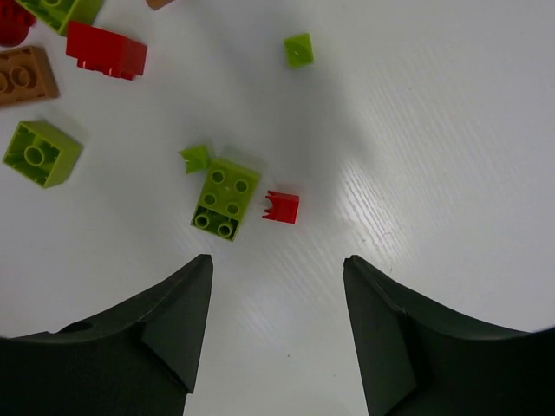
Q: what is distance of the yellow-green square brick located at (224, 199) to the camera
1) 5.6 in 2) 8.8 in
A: 2
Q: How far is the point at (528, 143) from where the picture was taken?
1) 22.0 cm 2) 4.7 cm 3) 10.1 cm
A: 1
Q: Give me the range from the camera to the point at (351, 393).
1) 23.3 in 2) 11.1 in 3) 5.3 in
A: 2
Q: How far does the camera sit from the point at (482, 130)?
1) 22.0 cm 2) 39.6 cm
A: 1
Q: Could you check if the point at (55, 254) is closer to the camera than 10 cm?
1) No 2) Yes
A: 1
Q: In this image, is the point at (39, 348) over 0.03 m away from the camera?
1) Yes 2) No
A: 1
